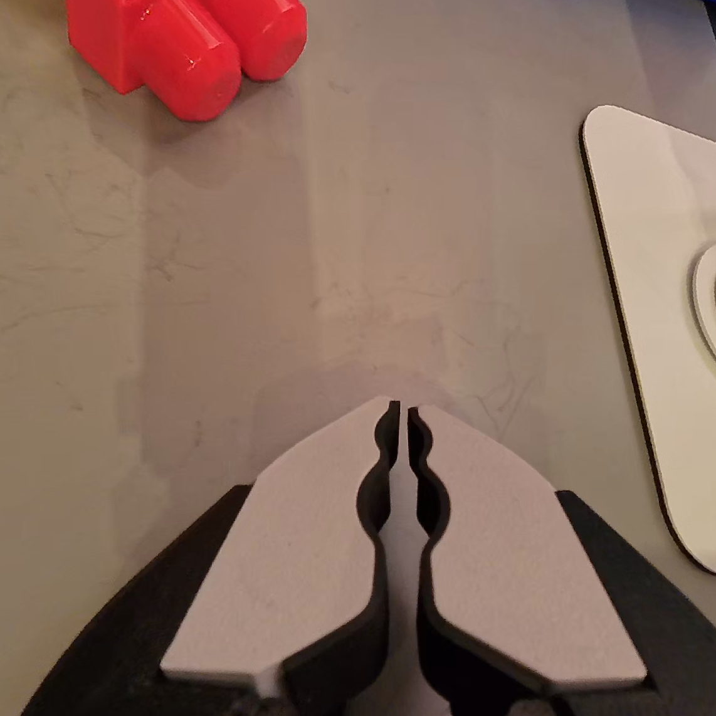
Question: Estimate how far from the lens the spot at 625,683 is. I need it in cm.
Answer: The z-distance from the camera to the spot at 625,683 is 5.5 cm.

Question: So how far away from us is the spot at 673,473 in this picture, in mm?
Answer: In camera coordinates, the spot at 673,473 has a depth of 183 mm.

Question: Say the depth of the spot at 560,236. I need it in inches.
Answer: The spot at 560,236 lies at roughly 8.6 in from the camera.

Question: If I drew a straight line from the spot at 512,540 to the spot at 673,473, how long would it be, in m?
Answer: The actual distance between the spot at 512,540 and the spot at 673,473 is close to 0.144 m.

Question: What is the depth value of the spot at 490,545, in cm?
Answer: The spot at 490,545 is at a depth of 7.8 cm.

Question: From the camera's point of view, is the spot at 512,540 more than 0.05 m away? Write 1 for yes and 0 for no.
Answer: 1

